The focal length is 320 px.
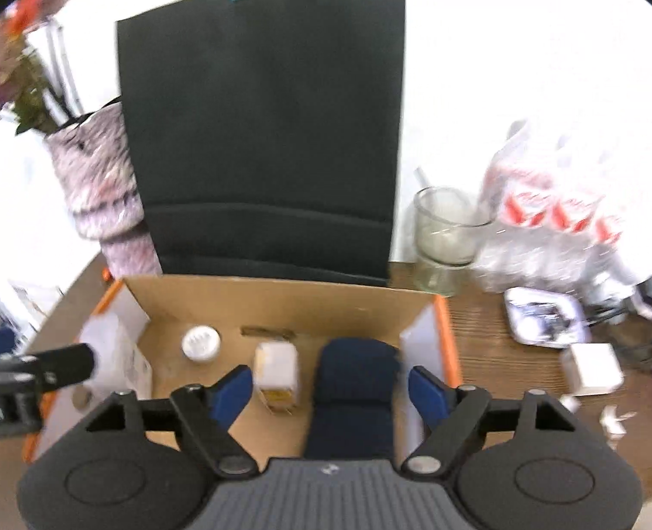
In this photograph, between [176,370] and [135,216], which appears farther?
[135,216]

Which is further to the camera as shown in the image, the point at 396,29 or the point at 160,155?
the point at 160,155

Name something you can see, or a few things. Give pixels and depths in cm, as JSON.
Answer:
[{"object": "box", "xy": [444, 332], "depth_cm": 22.9}, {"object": "desk", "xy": [494, 342], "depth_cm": 30.1}]

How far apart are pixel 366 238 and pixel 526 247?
0.204 metres

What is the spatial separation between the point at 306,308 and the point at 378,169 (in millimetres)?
141

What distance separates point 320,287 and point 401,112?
15.7 cm

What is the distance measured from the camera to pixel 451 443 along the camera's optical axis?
5.9cm

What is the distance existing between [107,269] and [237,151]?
321 mm

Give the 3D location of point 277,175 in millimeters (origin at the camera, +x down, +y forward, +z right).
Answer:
(-74, 253, -40)

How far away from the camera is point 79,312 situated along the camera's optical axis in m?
0.353

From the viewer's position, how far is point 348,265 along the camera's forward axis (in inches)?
11.37

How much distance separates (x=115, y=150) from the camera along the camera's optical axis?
0.272 meters

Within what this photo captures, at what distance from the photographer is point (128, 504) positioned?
3.5cm

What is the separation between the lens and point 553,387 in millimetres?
251

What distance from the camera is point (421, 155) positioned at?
1.072 feet

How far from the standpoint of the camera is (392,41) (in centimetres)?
16.2

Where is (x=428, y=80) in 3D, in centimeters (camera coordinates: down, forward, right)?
(-18.7, 27.0, 10.0)

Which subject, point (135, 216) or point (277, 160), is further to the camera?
point (135, 216)
